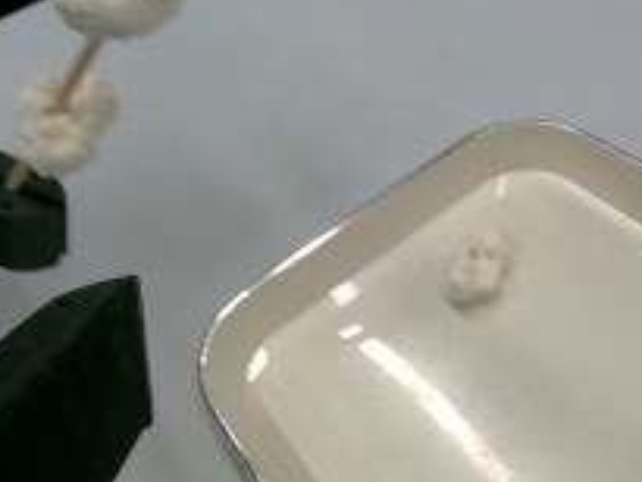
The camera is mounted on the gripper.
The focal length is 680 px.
Which one is less deep in the scene, the spot at [490, 86] or the spot at [505, 452]? Answer: spot at [505, 452]
Pick the farther one: the spot at [142, 223] or the spot at [161, 4]. Answer: spot at [142, 223]
Tell me the distance from the viewpoint to the spot at [183, 467]. Measure in m. Number only. Answer: 0.204
In this photo, does the spot at [543, 374] lie less than 0.086 m from the point the shot was taken from? Answer: no
